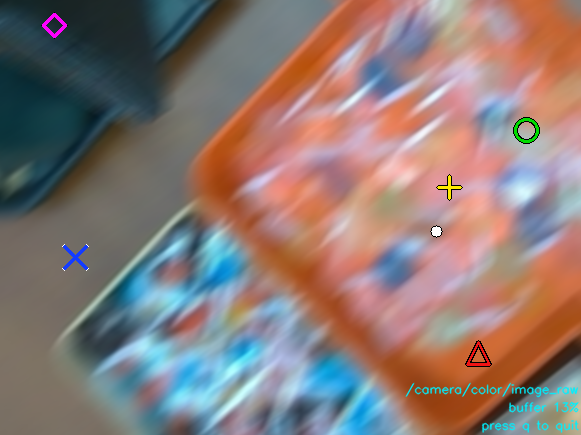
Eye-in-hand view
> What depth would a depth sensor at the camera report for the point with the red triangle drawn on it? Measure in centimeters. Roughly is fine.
39
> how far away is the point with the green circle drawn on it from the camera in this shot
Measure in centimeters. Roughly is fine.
37
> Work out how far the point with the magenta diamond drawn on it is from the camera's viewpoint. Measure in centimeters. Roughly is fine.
10
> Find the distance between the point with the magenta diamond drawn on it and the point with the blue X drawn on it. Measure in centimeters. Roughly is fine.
37
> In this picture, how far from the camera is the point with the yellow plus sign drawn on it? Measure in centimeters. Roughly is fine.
38
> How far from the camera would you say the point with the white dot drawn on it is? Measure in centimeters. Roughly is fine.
39
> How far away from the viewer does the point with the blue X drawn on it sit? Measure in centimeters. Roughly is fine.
46
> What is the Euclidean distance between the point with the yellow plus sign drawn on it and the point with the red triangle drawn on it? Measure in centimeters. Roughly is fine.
9
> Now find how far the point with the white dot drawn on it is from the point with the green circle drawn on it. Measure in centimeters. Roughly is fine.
7
